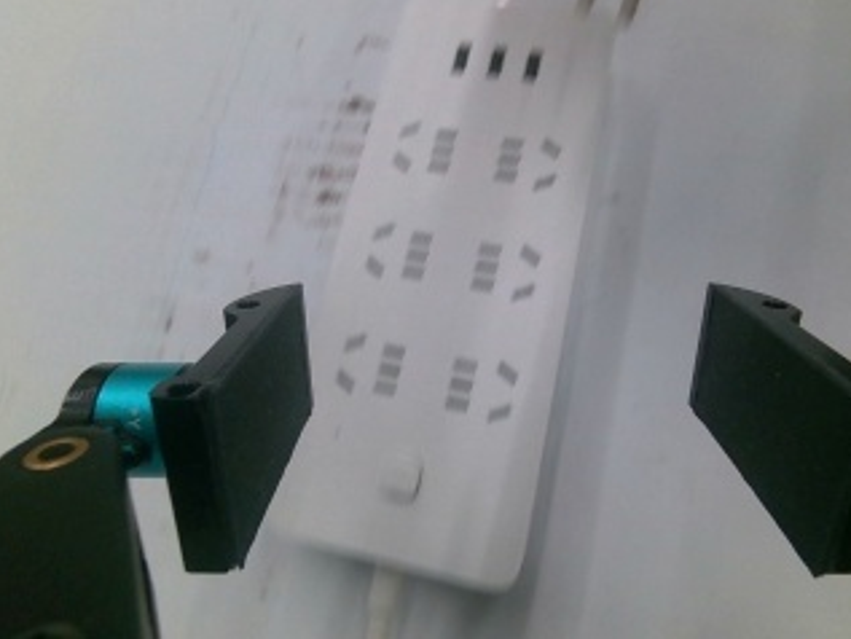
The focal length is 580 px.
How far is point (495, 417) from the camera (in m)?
0.188
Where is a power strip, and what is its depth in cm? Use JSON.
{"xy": [446, 283], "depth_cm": 20.2}
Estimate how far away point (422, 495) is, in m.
0.184
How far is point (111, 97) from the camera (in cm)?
27.7
